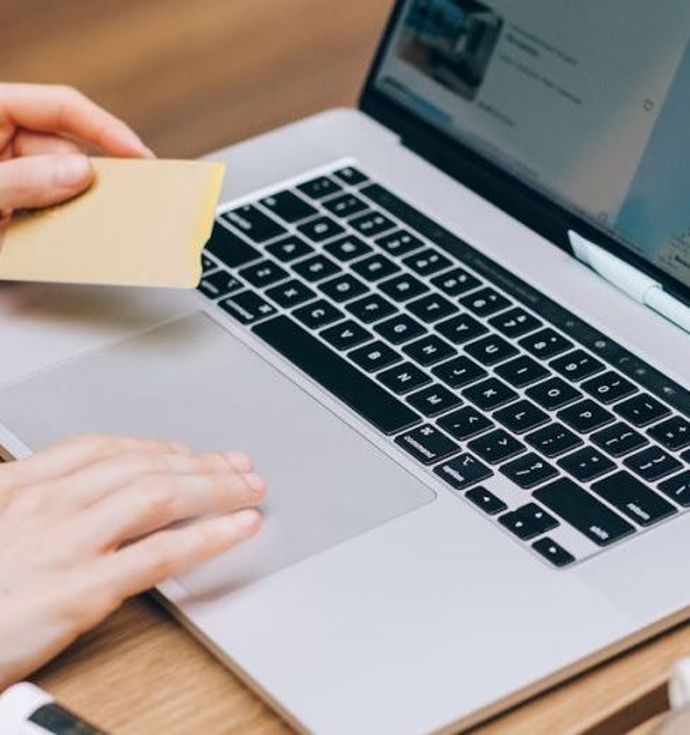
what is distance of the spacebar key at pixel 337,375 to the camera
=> 38.1 inches
